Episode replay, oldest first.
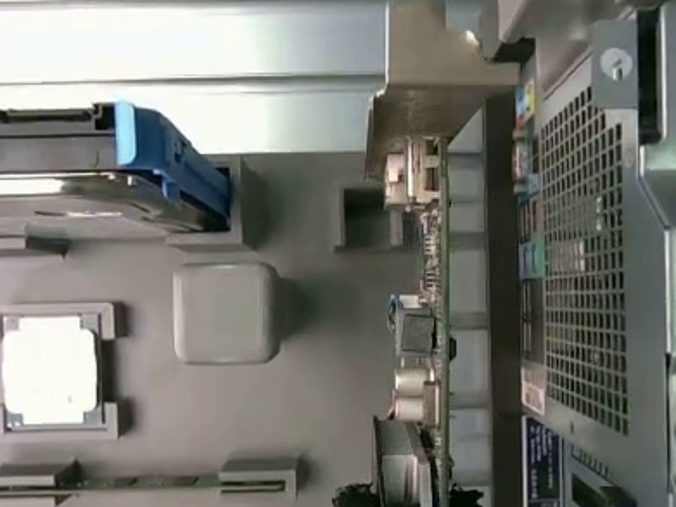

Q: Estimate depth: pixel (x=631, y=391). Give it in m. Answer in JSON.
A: {"value_m": 0.188}
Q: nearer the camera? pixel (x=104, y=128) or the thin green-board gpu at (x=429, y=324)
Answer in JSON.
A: {"value": "thin green-board gpu at (x=429, y=324)"}
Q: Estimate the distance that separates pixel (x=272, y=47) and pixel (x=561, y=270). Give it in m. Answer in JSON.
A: {"value_m": 0.181}
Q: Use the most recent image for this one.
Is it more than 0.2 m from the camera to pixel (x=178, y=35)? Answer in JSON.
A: {"value": true}
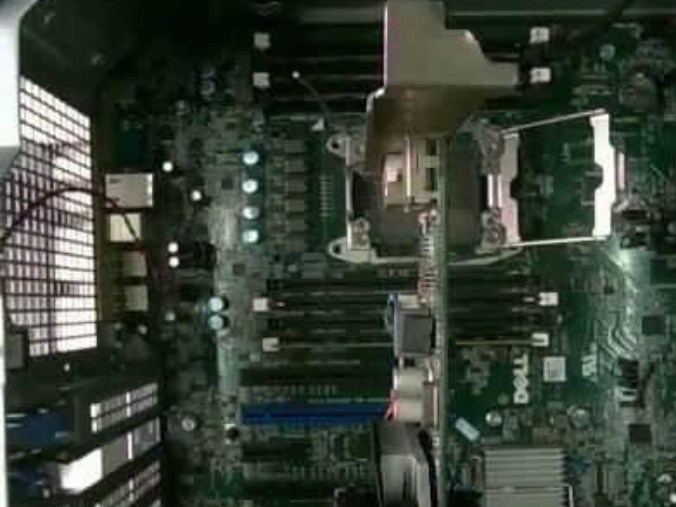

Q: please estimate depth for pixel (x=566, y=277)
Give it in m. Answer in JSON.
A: {"value_m": 0.358}
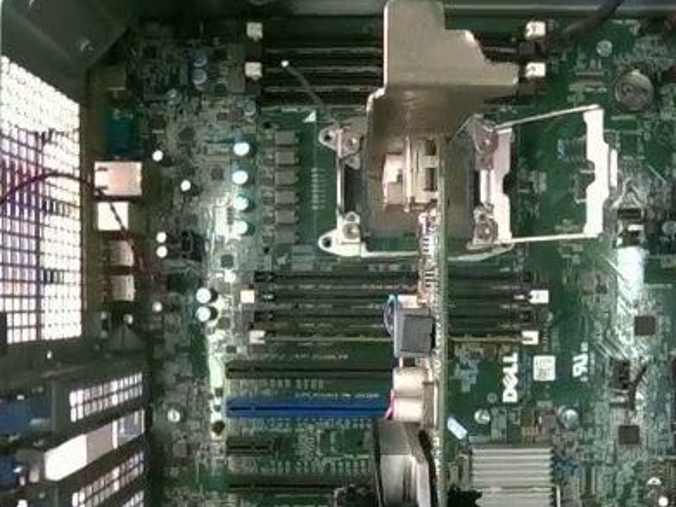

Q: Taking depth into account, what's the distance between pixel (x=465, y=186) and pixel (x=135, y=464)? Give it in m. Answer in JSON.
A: {"value_m": 0.222}
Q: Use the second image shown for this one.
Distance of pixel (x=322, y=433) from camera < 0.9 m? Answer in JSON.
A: {"value": true}
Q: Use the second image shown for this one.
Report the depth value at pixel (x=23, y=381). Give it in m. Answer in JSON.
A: {"value_m": 0.248}
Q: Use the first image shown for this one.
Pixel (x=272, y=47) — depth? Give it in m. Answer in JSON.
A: {"value_m": 0.345}
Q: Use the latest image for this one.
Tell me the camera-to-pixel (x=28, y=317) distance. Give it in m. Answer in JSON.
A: {"value_m": 0.279}
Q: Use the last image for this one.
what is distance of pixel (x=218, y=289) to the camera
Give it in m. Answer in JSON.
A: {"value_m": 0.366}
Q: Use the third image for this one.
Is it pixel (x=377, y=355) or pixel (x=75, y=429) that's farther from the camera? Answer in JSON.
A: {"value": "pixel (x=377, y=355)"}
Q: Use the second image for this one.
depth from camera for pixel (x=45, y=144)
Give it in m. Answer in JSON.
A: {"value_m": 0.293}
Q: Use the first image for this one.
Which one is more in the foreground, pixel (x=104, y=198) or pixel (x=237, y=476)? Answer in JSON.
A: {"value": "pixel (x=104, y=198)"}
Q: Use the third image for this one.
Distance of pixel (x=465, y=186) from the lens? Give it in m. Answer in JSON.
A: {"value_m": 0.358}
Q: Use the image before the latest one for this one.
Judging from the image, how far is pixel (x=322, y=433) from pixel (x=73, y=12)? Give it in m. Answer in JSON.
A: {"value_m": 0.228}
